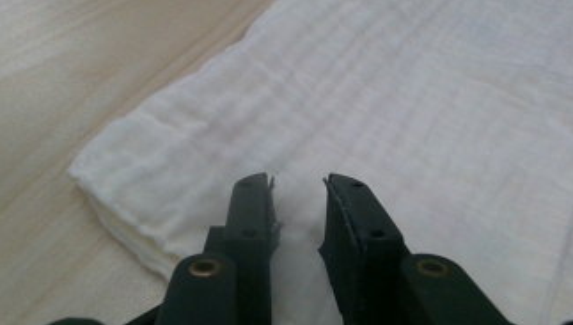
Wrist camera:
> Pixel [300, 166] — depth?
11.1 cm
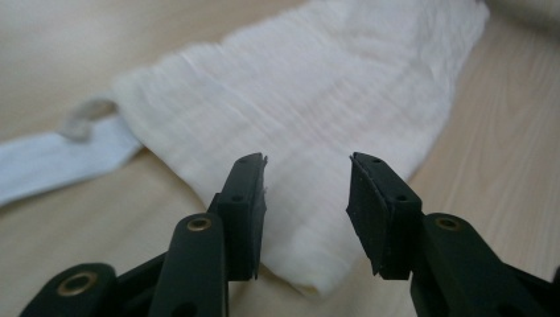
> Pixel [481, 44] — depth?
25.2 cm
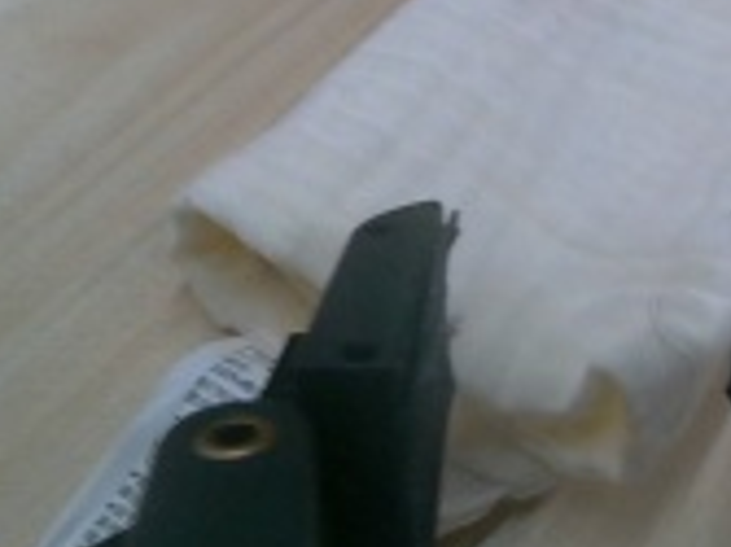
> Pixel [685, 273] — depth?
11.9 cm
